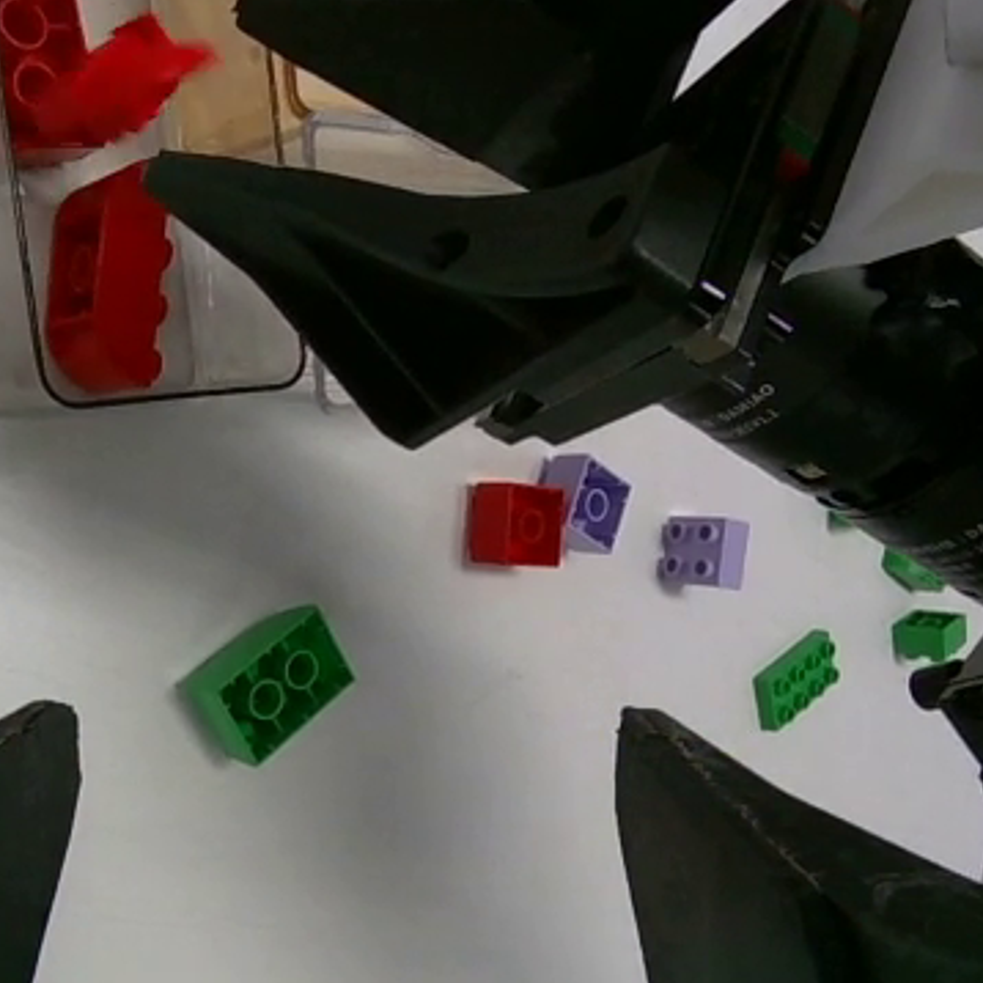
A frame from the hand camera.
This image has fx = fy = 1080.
Question: Suppose I flip the picture like a mirror. Where does the blocky green brick at (270, 682) land relative to the tiny red brick at (514, 517): right or left?
Answer: right

Question: Sorting the blocky green brick at (270, 682) and the tiny red brick at (514, 517) by pixel x in descending order, which comes first, the blocky green brick at (270, 682) or the tiny red brick at (514, 517)?
Answer: the tiny red brick

